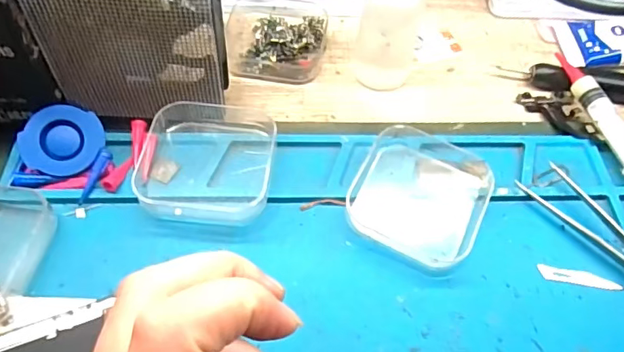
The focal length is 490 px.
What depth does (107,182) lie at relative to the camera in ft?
0.790

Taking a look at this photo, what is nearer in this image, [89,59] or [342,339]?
[342,339]

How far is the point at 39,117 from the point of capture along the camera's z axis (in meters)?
0.245

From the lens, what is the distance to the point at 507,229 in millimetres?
243

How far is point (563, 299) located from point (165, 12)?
0.222 meters

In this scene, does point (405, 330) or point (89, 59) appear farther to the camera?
point (89, 59)

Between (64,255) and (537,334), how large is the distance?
0.710 ft

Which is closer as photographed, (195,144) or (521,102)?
(195,144)

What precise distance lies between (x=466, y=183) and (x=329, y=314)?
98 millimetres

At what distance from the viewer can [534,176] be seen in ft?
0.851

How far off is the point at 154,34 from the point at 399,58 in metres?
0.134

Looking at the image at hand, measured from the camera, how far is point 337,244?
23.7cm

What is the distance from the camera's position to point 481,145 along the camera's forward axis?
27.2 cm

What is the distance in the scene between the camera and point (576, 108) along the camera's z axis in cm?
29.0

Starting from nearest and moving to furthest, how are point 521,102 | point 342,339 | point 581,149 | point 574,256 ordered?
point 342,339 → point 574,256 → point 581,149 → point 521,102

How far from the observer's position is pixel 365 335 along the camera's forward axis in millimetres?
213

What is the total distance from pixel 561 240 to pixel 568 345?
0.053 metres

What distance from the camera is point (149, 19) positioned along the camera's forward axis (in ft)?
0.721

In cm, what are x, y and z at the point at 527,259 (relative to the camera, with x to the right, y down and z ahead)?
(10.5, 4.1, 23.5)

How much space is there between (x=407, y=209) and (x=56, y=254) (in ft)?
0.545

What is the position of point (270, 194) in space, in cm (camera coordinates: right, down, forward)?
(-2.0, 0.9, 24.4)

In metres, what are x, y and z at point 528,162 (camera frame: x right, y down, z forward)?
(0.119, -0.008, 0.265)

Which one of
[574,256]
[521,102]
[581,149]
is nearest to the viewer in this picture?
[574,256]
